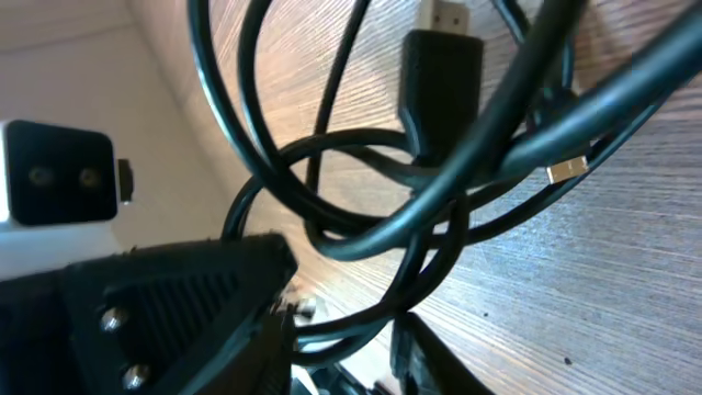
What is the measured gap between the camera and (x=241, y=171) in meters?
0.531

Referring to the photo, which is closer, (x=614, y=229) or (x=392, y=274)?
(x=614, y=229)

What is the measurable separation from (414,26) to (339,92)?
8.2cm

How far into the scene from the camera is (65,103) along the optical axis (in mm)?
602

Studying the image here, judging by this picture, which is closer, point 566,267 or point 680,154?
point 680,154

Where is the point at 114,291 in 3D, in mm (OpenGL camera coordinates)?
(-78, -32, -118)

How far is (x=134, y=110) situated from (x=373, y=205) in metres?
0.592

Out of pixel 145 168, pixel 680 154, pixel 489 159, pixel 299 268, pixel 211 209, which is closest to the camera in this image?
pixel 489 159

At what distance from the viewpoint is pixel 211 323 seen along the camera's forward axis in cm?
11.4

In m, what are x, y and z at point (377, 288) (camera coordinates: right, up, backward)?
(0.028, -0.086, -0.333)

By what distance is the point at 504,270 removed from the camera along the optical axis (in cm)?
18.6

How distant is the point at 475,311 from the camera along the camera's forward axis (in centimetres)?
22.4

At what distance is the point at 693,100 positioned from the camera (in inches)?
3.77

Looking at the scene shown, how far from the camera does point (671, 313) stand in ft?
0.417

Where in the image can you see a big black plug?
(441, 82)

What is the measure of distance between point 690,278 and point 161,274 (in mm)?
176

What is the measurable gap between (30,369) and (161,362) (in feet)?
0.132

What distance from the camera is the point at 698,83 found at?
93 millimetres
